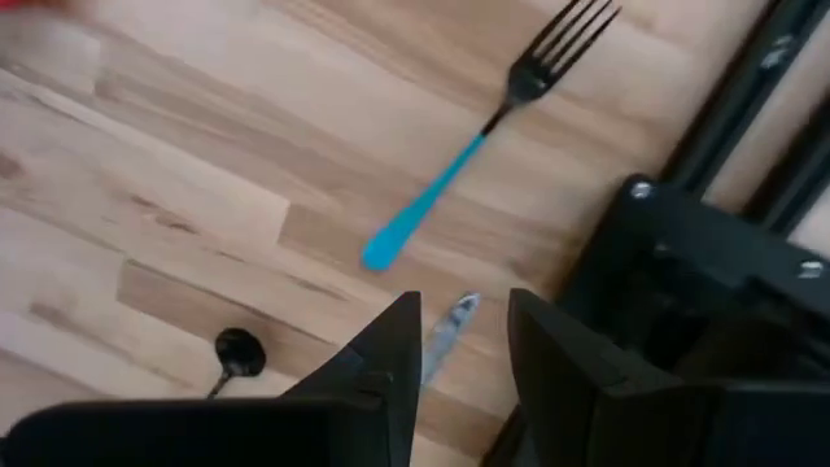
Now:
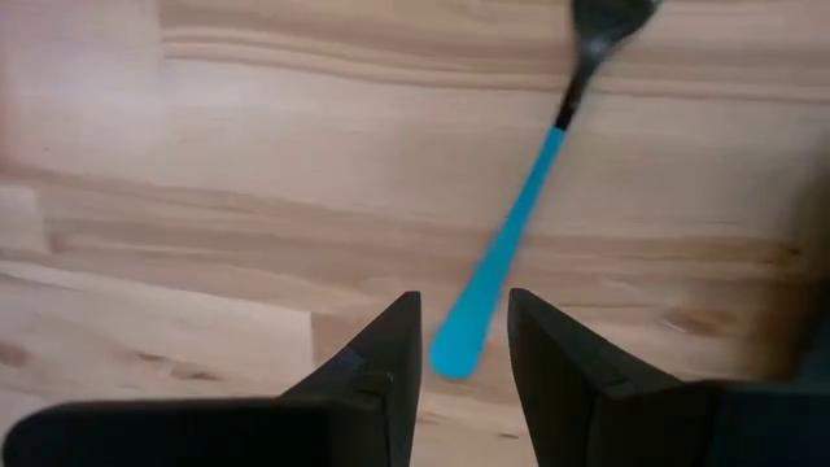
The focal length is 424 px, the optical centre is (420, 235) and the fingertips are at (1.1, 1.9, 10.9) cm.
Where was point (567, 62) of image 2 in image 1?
[497, 101]
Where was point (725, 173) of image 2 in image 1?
[557, 189]
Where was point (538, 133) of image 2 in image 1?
[469, 134]
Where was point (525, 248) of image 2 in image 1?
[443, 198]
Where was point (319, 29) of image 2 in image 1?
[366, 25]
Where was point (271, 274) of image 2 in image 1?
[273, 166]
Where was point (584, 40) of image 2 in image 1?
[509, 93]
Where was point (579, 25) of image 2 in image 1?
[509, 84]
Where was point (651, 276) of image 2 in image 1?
[506, 237]
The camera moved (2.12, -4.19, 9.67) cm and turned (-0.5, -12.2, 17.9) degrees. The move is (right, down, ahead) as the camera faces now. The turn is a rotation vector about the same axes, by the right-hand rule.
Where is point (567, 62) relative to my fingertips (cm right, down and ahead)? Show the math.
Same point in image 1: (497, 101)
Lens distortion: small
Corrected for the turn = (497, 101) rotated by (0.5, 12.2, -17.9) degrees = (545, 57)
Shift in x = 545 - 567 = -22 px
Pixels from centre = 545 - 420 = 125 px
Depth = (focal length * move right - pixels from centre * move ahead) / shift = (424 * 2.12 - 125 * 9.67) / (-22) = (898.88 - 1208.75) / (-22) = -309.87 / (-22) = 14.1 cm
Right of the camera = (x - centre x) * depth / focal length = (567 - 420) * 14.1 / 424 = 4.9 cm
Down from the camera = (y - centre y) * depth / focal length = (62 - 235) * 14.1 / 424 = -5.8 cm
From the fingertips = (right, down, depth) - fingertips = (4.9, -5.8, 14.1) - (1.1, 1.9, 10.9) = (3.8, -7.7, 3.2) cm
Between the fingers? no
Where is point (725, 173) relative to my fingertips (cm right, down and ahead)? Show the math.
Same point in image 1: (557, 189)
Lens distortion: small
Corrected for the turn = (557, 189) rotated by (0.5, 12.2, -17.9) degrees = (640, 122)
Shift in x = 640 - 725 = -85 px
Pixels from centre = 640 - 420 = 220 px
Depth = (focal length * move right - pixels from centre * move ahead) / shift = (424 * 2.12 - 220 * 9.67) / (-85) = (898.88 - 2127.4) / (-85) = -1228.52 / (-85) = 14.5 cm
Right of the camera: about 10.6 cm
Down from the camera: about -2.2 cm
From the fingertips = (right, down, depth) - fingertips = (10.6, -2.2, 14.5) - (1.1, 1.9, 10.9) = (9.5, -4.1, 3.6) cm
Between the fingers? no
